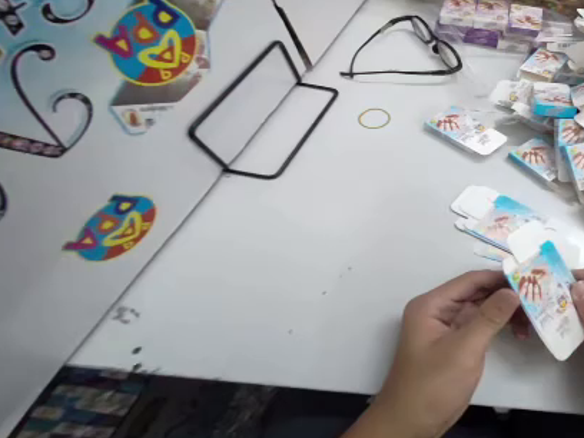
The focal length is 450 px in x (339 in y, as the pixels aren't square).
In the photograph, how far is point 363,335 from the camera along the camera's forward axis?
396 millimetres

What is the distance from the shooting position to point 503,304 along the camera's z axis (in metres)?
0.294

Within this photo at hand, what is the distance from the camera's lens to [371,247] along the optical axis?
0.424m

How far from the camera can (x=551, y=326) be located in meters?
0.295

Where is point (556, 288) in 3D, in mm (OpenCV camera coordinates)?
(172, 74, 302)

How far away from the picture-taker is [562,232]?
37.9 centimetres

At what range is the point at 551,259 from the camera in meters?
0.305

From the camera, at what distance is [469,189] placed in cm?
41.8

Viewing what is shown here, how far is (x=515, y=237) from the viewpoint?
0.299 metres

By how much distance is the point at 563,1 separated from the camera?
0.450 m
